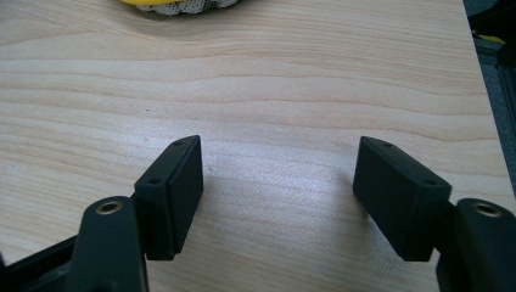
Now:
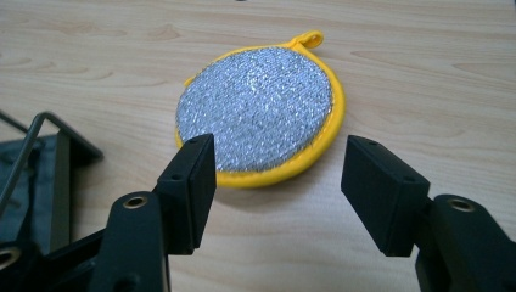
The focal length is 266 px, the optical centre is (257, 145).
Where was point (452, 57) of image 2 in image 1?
out of view
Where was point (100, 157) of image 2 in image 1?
out of view
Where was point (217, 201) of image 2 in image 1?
[145, 33]
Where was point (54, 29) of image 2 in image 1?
out of view
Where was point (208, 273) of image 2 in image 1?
[132, 92]
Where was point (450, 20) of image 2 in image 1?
out of view
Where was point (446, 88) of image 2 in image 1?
out of view
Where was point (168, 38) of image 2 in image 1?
out of view
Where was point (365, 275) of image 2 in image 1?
[307, 81]
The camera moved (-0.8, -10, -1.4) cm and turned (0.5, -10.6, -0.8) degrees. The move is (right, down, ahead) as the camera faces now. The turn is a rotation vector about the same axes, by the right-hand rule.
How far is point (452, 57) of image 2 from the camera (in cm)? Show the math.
In image 1: out of view, so can't triangulate
Estimated depth: about 20.5 cm
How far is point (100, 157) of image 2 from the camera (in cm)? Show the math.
In image 1: out of view, so can't triangulate
Estimated depth: about 20.8 cm
